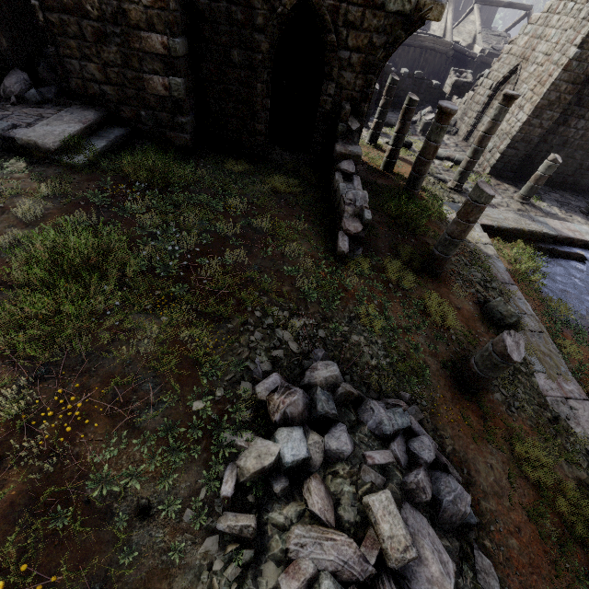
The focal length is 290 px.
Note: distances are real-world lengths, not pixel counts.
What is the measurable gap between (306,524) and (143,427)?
85.9 inches

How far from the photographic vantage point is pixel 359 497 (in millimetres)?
3621

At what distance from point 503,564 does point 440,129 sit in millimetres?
9920

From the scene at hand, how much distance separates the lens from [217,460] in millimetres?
3516

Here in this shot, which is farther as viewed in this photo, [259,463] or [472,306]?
[472,306]

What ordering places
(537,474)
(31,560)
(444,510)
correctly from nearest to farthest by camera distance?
(31,560) < (444,510) < (537,474)

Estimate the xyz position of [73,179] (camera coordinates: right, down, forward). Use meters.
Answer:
(-4.76, -2.48, 6.33)

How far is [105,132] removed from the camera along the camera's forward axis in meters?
7.80

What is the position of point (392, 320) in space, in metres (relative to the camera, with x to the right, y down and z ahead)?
(2.08, 0.56, 6.25)

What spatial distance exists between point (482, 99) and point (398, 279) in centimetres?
1757

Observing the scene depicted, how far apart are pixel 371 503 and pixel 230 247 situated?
4808mm

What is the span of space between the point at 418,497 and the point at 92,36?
441 inches

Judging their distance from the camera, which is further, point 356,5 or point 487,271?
point 487,271

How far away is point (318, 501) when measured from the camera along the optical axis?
11.0ft

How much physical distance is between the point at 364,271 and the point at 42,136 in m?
7.85

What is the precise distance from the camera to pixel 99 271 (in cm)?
469

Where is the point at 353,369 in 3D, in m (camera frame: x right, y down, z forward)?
(1.08, 1.37, 5.37)

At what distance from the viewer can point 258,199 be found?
7.63m

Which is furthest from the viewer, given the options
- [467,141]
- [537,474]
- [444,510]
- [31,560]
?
[467,141]

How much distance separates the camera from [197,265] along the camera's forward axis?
5422 mm

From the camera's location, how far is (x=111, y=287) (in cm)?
437

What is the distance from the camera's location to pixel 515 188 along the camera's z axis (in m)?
15.3

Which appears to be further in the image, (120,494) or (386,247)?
(386,247)
